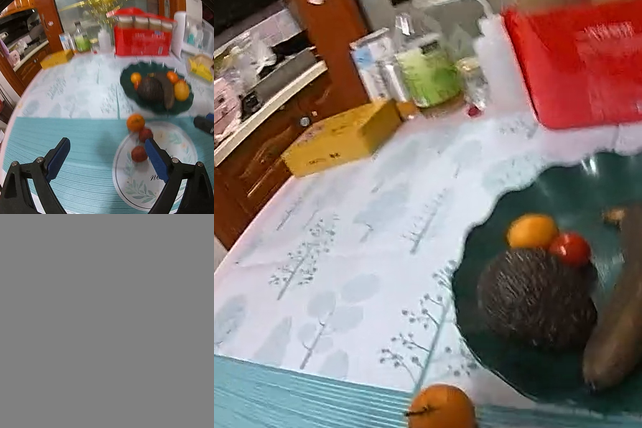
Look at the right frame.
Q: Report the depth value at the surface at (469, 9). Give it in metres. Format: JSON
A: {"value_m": 0.541}
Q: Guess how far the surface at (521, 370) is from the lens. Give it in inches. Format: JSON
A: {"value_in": 9.1}
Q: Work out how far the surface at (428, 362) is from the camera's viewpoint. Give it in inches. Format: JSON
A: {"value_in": 11.5}
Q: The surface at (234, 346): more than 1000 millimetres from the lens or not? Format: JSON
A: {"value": false}
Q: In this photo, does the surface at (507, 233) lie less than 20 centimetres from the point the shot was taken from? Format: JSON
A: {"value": false}
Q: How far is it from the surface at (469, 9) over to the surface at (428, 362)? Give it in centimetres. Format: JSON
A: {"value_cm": 45.0}
